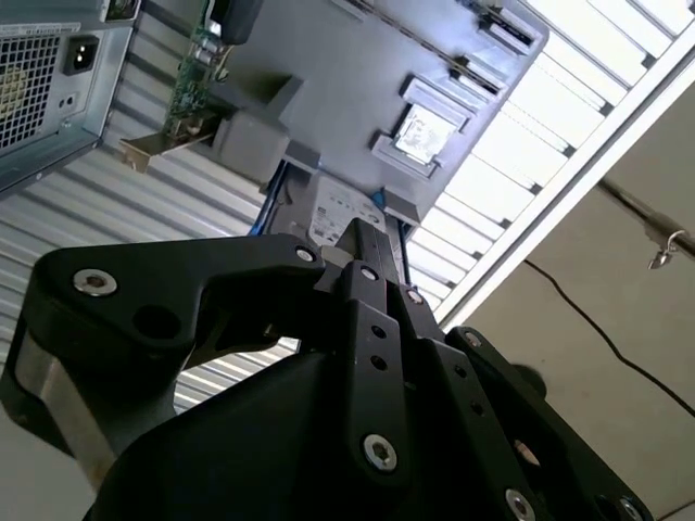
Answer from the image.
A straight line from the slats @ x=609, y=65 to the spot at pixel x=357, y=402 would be 36.1 cm long.
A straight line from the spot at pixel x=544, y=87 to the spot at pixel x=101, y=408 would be 36.0 cm long.
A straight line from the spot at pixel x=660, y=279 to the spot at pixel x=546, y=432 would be 163.6 cm long.
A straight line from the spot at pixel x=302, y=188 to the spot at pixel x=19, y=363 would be 25.0 cm long.
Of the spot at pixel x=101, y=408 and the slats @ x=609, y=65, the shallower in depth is the spot at pixel x=101, y=408.
